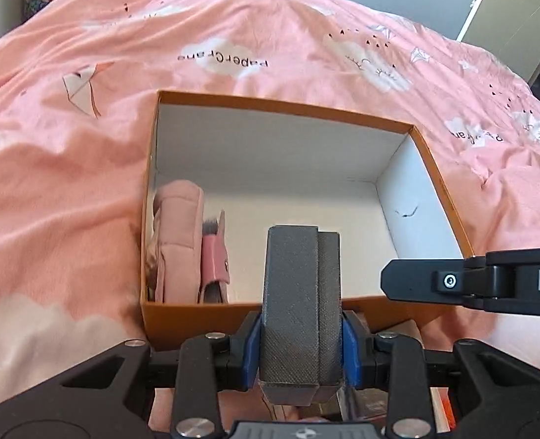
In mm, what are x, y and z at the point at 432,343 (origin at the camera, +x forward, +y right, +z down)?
(354, 173, 134)

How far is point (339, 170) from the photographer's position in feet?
1.52

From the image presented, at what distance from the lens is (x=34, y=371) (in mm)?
174

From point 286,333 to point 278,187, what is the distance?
12.79 inches

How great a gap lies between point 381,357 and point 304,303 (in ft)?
0.16

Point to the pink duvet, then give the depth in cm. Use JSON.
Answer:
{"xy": [32, 179], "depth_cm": 27.8}

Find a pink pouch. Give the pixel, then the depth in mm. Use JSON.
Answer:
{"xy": [178, 239], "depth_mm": 280}

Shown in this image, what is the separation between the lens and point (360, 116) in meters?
0.39

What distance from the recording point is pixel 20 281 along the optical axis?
0.679 feet

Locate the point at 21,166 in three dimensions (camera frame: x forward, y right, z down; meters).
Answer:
(0.274, -0.223, -0.049)

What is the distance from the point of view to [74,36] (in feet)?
1.87

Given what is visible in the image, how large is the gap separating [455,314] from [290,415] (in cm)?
22.1

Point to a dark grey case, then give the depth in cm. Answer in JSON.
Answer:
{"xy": [299, 298], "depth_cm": 14.4}

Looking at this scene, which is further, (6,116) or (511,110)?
(511,110)

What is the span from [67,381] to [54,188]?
0.28 metres

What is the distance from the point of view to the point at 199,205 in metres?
0.30

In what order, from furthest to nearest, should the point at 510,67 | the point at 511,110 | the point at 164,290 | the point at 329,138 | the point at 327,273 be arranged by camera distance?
the point at 510,67 → the point at 511,110 → the point at 329,138 → the point at 164,290 → the point at 327,273

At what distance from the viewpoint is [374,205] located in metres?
0.48

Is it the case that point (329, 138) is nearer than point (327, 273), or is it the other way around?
point (327, 273)

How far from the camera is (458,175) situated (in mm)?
470
